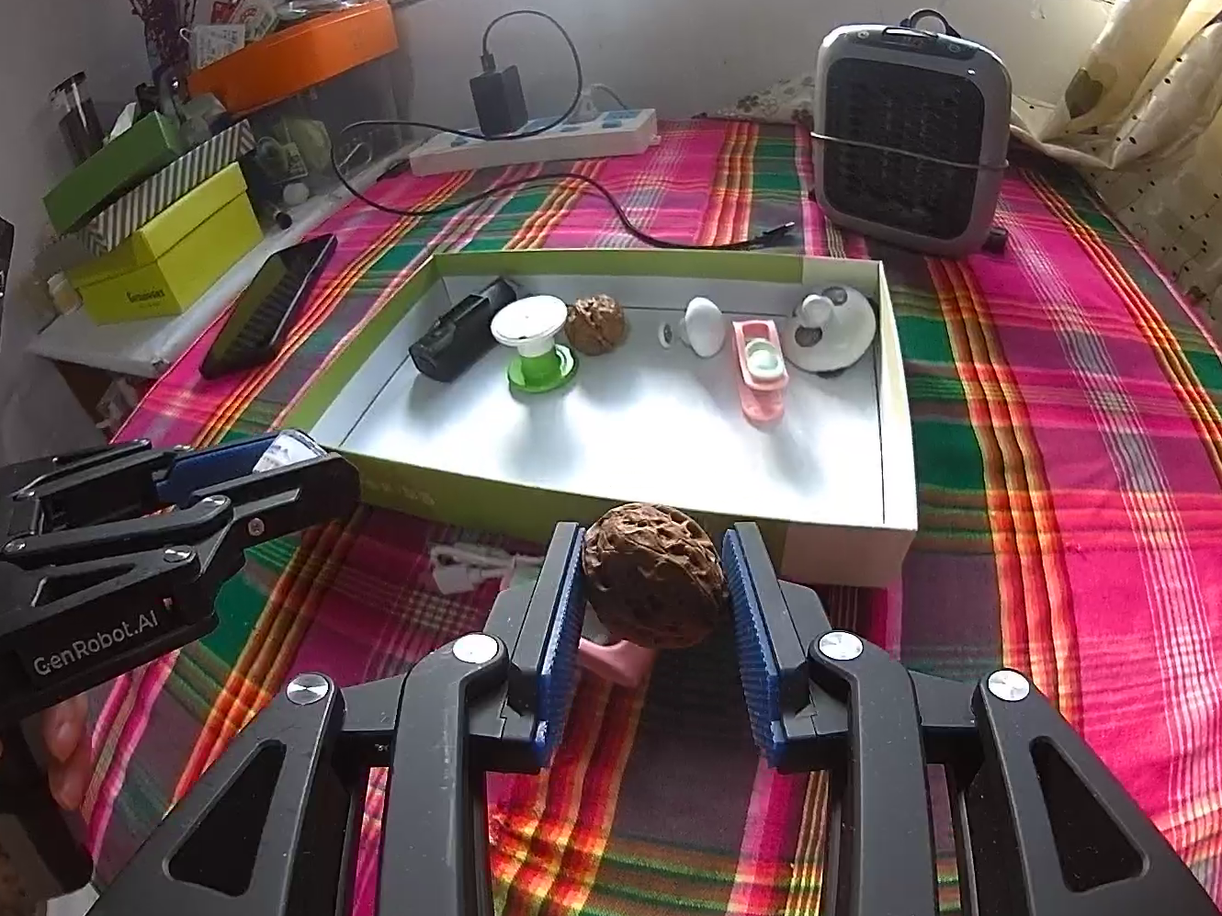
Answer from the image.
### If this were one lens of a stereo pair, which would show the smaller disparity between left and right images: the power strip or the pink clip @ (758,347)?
The power strip

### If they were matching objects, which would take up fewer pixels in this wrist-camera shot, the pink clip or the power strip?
The power strip

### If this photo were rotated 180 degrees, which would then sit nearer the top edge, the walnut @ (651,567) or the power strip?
The walnut

